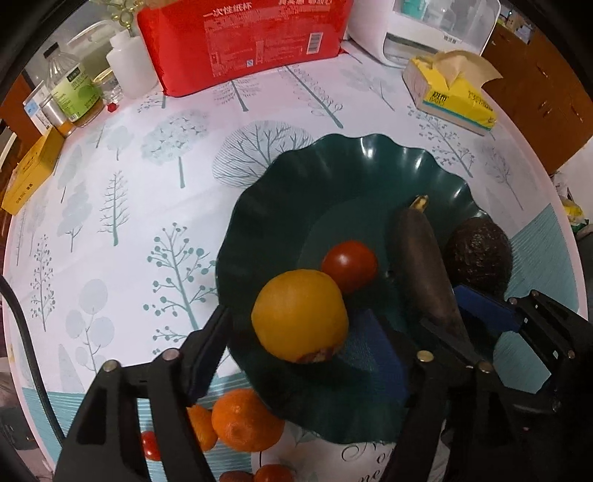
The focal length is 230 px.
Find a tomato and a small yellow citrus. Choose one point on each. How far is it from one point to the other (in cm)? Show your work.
Tomato: at (351, 263), depth ~ 13.5 cm
Small yellow citrus: at (299, 318), depth ~ 10.5 cm
Offset in the image plane ~ 4.0 cm
Depth offset = 13.5 - 10.5 = 3.0 cm
Total distance = sqrt(offset in the image plane**2 + depth offset**2) = sqrt(4.0**2 + 3.0**2) = 5.0 cm
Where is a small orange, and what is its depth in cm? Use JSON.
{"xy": [244, 424], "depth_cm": 10.0}
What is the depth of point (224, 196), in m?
0.182
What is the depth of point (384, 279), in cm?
15.8
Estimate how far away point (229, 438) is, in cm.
9.8
